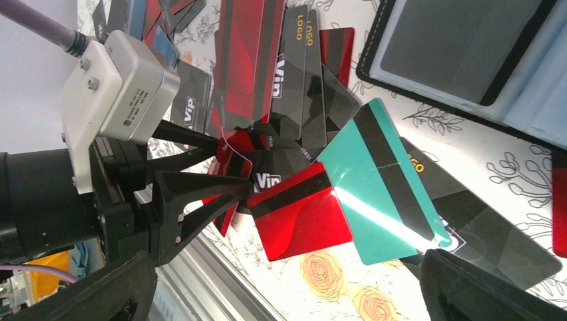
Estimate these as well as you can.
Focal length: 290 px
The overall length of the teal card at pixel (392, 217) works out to 8.1 cm.
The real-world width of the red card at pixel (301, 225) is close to 5.3 cm.
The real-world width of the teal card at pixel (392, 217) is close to 4.9 cm.
